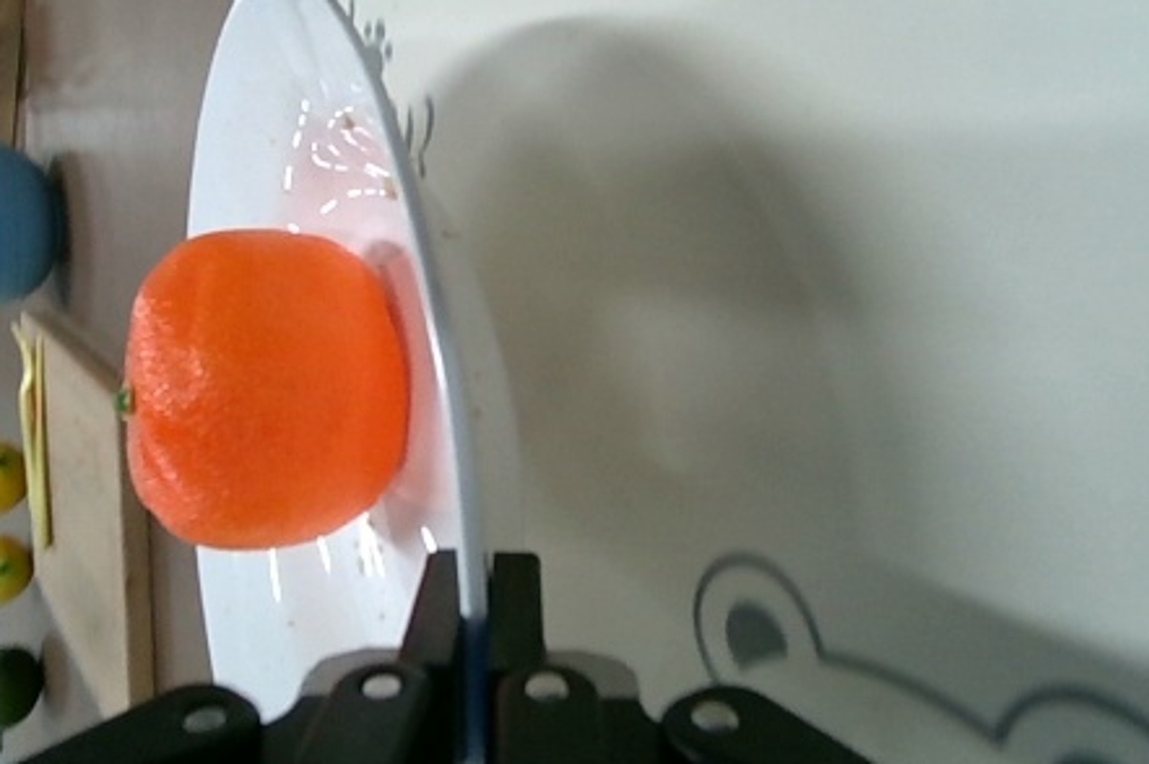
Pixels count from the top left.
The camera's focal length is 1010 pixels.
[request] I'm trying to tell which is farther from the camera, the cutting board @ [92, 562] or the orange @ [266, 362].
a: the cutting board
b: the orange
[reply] a: the cutting board
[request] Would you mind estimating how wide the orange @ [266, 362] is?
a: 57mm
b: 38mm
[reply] a: 57mm
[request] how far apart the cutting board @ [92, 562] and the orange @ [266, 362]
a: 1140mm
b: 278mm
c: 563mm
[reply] c: 563mm
